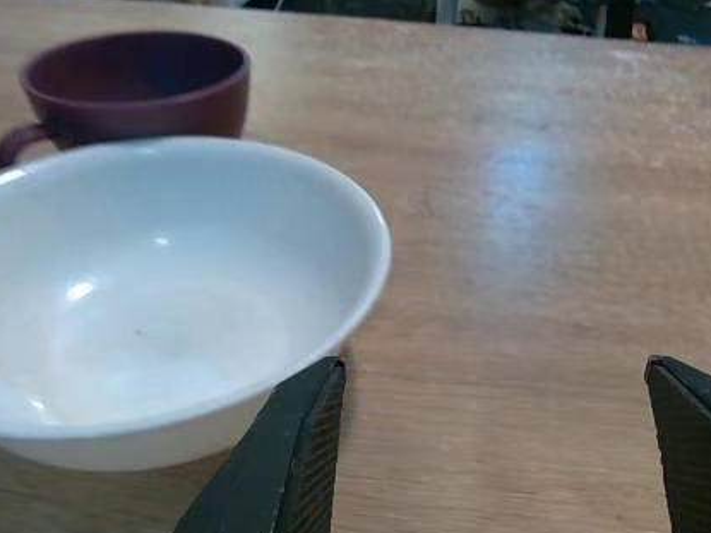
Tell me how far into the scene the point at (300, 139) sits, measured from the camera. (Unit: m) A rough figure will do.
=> around 0.37 m
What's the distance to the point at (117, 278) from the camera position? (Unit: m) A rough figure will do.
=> around 0.25 m
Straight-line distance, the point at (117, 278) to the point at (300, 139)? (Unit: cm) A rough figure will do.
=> around 15 cm
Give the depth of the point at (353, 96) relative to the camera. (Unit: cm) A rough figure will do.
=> around 42 cm
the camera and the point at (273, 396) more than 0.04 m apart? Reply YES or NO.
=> YES
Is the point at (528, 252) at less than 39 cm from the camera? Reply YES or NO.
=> YES
